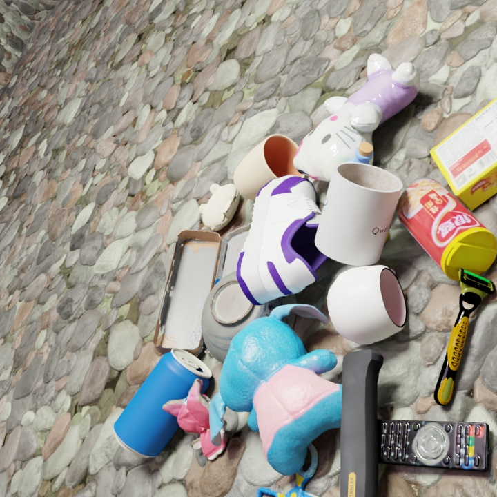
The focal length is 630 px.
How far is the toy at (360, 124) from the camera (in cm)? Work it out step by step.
Opposite edges: (405, 62), (324, 182)
True size ≈ 20.8 cm
Size in the image = sqrt((405 - 324)^2 + (182 - 62)^2) = 145 px
Distance from the camera = focal length * true size / size in the image = 630 * 20.8 / 145 = 90.4 cm
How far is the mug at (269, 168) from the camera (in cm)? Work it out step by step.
Opposite edges: (233, 180), (297, 149)
True size ≈ 11.5 cm
Size in the image = sqrt((297 - 233)^2 + (180 - 149)^2) = 71 px
Distance from the camera = focal length * true size / size in the image = 630 * 11.5 / 71 = 102.0 cm
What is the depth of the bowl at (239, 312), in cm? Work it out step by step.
Opposite edges: (217, 359), (294, 296)
True size ≈ 13.8 cm
Size in the image = sqrt((294 - 217)^2 + (359 - 296)^2) = 99 px
Distance from the camera = focal length * true size / size in the image = 630 * 13.8 / 99 = 87.8 cm
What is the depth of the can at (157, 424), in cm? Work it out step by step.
Opposite edges: (195, 356), (128, 449)
True size ≈ 16.6 cm
Size in the image = sqrt((195 - 128)^2 + (449 - 356)^2) = 115 px
Distance from the camera = focal length * true size / size in the image = 630 * 16.6 / 115 = 90.9 cm
